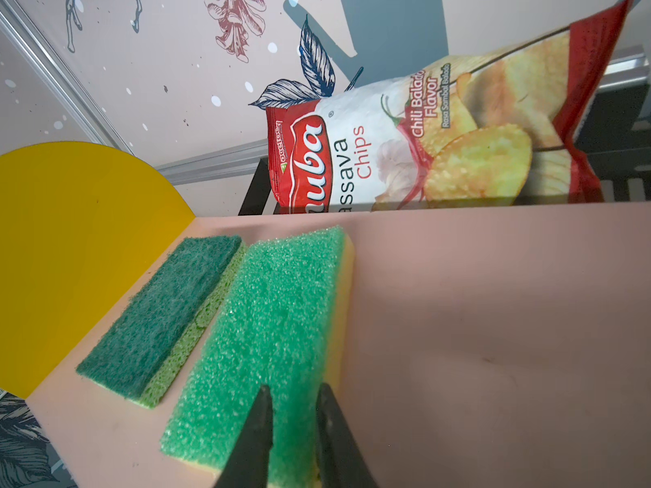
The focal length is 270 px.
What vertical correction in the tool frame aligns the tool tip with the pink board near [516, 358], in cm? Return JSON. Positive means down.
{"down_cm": -0.5}
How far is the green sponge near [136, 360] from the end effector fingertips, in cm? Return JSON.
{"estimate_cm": 11.2}
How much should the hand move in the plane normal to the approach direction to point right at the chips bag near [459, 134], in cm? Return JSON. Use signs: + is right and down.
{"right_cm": 11.5, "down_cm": -6.4}
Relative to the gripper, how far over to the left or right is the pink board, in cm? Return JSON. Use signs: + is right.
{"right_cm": 8.4}
